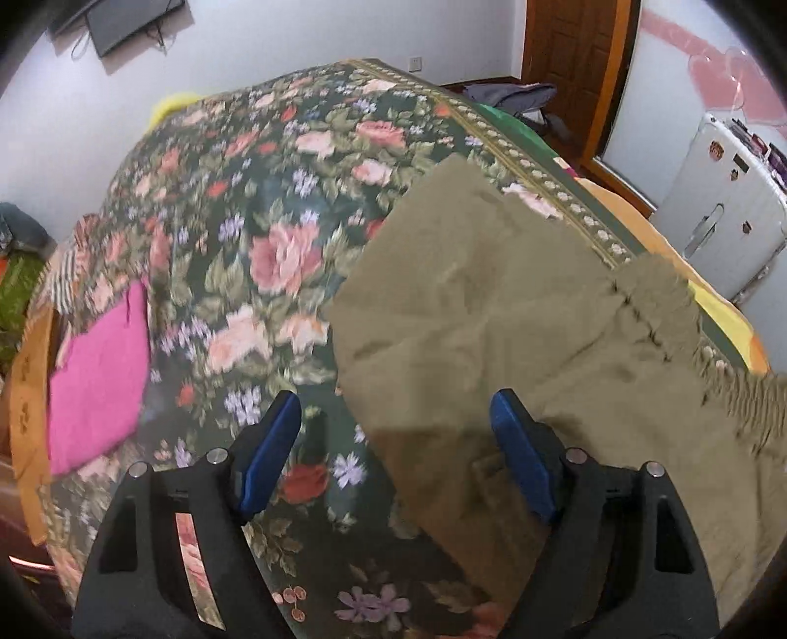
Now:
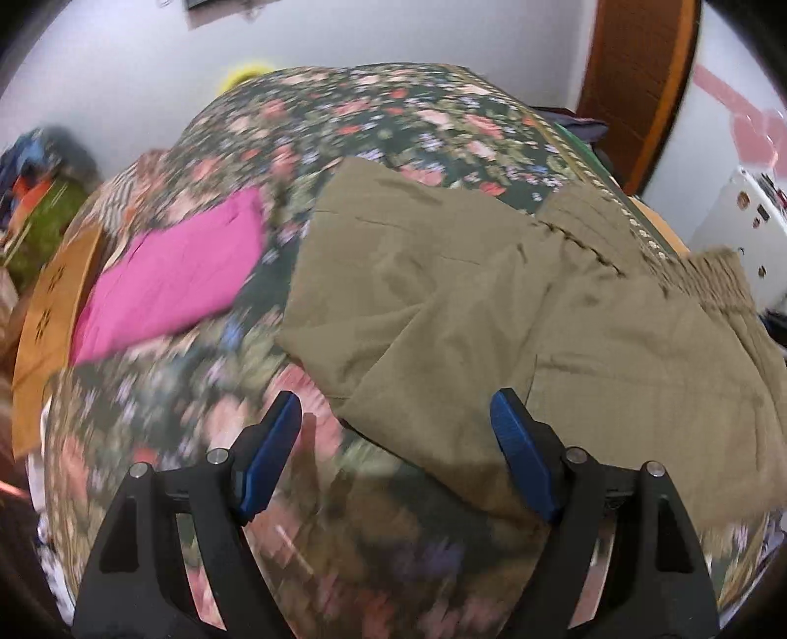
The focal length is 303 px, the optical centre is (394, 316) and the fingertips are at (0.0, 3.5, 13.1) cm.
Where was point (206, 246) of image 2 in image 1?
[112, 357]
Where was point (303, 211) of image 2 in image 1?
[181, 306]
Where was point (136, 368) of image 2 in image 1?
[89, 489]
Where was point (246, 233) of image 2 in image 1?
[138, 340]
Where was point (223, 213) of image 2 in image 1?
[121, 314]
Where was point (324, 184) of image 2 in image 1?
[197, 270]
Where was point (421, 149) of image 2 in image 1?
[292, 196]
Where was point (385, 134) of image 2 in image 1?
[250, 189]
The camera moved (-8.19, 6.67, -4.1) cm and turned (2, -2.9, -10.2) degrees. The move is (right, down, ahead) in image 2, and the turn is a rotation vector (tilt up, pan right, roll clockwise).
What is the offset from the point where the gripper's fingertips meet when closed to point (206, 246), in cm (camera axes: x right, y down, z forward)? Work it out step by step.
Match in image 1: (112, 357)
Lens distortion: too large to triangulate
Depth ≈ 24.6 cm
Right of the camera ≈ -18.2 cm
Down from the camera ≈ -6.8 cm
Offset = (right, down, depth) − fingertips = (-18.2, -6.8, 24.6) − (0.0, 3.5, 13.1) = (-18.2, -10.3, 11.5) cm
Between the fingers? no
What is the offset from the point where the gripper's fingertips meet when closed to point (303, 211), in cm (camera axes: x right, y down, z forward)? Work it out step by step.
Match in image 1: (181, 306)
Lens distortion: too large to triangulate
Depth ≈ 26.0 cm
Right of the camera ≈ -8.4 cm
Down from the camera ≈ -9.8 cm
Offset = (right, down, depth) − fingertips = (-8.4, -9.8, 26.0) − (0.0, 3.5, 13.1) = (-8.4, -13.3, 12.9) cm
Between the fingers? no
